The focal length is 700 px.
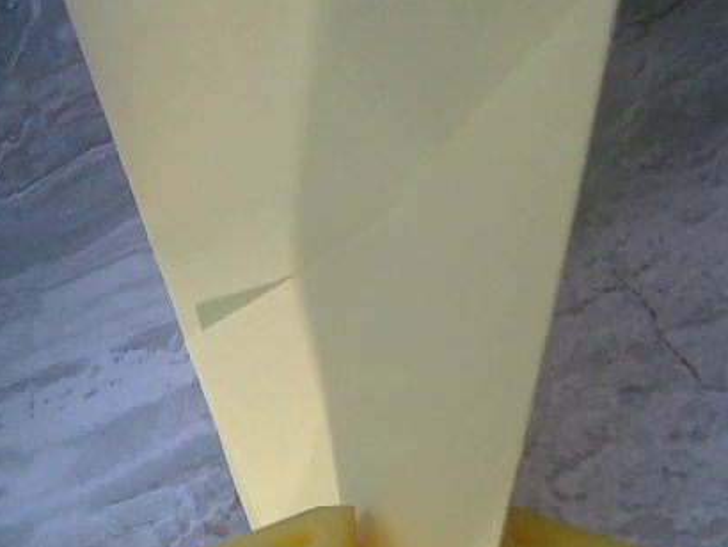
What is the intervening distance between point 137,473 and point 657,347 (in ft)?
0.299

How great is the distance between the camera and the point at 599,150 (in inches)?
4.15

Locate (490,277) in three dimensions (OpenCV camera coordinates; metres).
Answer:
(0.017, 0.001, 0.095)

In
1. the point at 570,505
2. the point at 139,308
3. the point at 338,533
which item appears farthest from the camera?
the point at 139,308

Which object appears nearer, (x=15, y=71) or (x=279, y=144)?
(x=279, y=144)

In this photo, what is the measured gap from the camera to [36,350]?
13.4 cm

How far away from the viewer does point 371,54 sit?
0.368 feet

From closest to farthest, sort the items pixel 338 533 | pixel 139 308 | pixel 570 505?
pixel 338 533 < pixel 570 505 < pixel 139 308

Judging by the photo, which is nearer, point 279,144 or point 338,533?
point 338,533

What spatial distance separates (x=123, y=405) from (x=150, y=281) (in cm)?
2.3

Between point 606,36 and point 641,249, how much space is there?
0.031 meters

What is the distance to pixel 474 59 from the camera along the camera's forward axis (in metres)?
0.103

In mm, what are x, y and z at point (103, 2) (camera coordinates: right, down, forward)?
(-49, -51, 133)

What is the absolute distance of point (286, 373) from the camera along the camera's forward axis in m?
0.115

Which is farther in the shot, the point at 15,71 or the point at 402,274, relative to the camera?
the point at 15,71

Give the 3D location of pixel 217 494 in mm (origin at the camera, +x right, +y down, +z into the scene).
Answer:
(-25, 38, 121)

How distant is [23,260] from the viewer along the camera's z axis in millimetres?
136

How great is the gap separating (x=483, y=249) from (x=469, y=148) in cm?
1.6

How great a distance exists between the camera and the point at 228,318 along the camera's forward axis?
121 mm

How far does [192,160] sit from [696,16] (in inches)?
3.36

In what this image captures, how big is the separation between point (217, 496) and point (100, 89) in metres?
0.078

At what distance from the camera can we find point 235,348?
12.0 cm

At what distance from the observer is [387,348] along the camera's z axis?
105 mm
